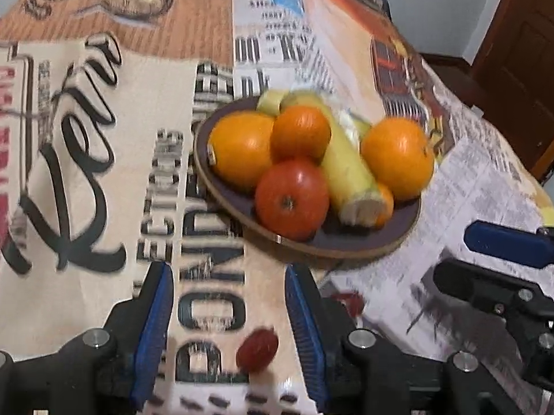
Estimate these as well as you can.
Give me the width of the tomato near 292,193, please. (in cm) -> ~5cm
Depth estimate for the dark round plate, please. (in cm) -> ~24cm
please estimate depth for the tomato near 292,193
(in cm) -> ~20cm
